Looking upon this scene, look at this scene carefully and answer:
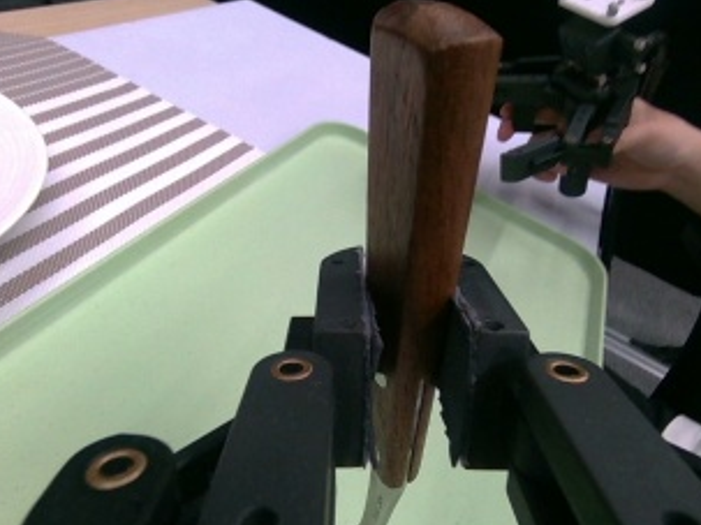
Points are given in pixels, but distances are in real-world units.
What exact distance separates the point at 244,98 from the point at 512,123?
0.780ft

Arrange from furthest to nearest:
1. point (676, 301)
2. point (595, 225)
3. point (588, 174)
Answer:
point (676, 301)
point (595, 225)
point (588, 174)

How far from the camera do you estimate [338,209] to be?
36.9 centimetres

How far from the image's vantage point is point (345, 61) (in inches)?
23.31

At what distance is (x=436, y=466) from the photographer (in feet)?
0.80

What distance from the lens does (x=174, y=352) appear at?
0.804ft

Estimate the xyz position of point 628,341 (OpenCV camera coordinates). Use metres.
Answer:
(0.786, 0.223, 1.411)

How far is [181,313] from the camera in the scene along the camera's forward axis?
26.3 cm

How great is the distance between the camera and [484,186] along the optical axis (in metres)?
0.46

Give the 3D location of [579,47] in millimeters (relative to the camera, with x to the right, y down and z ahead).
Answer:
(162, -153, 352)

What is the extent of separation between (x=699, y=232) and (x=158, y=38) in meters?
0.54

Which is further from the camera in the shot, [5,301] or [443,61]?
[5,301]

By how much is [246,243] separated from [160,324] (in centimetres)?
8.0

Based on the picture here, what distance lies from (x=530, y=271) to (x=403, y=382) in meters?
0.31

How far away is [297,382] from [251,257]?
9.66 inches

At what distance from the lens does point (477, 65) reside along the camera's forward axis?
64 millimetres

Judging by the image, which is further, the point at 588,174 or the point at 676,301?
the point at 676,301

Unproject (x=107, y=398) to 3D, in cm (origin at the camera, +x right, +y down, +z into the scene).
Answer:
(-10.6, 6.0, 22.0)

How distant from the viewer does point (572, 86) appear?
36.6 centimetres

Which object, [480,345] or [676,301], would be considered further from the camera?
[676,301]

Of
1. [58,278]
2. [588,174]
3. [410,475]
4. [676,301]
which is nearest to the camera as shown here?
[410,475]

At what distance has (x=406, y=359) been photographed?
9.3 cm
